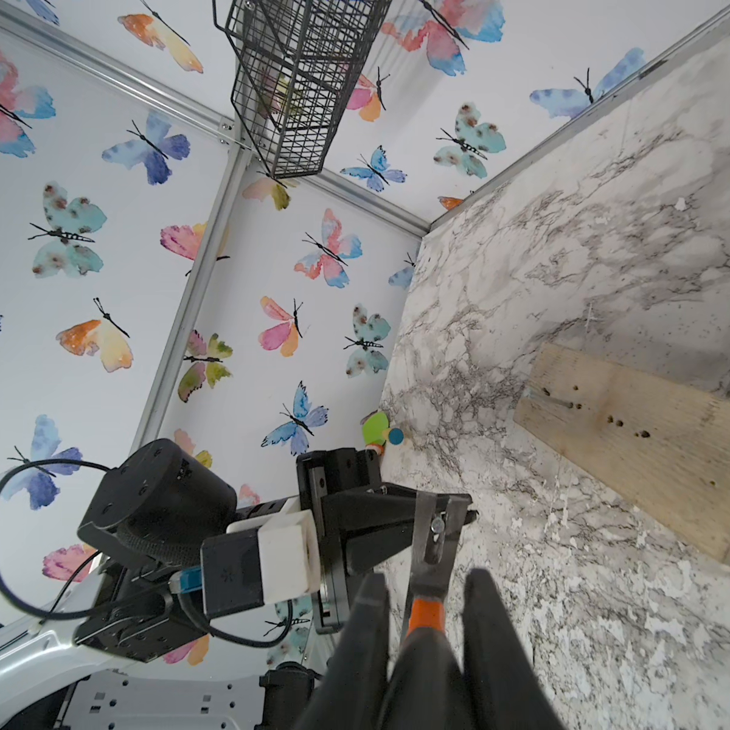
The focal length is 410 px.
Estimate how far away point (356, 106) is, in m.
0.646
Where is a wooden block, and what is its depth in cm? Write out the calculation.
Pixel: (714, 469)
Edge pixels: (632, 502), (685, 386)
Span in pixels = √((685 - 632)² + (502 - 386)²) = 128 px
Physical span ≈ 7.7 cm
Depth = focal length · physical span / span in pixels = 410 · 7.7 / 128 = 24.7 cm
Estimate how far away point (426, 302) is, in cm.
77.3
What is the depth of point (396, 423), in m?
0.741
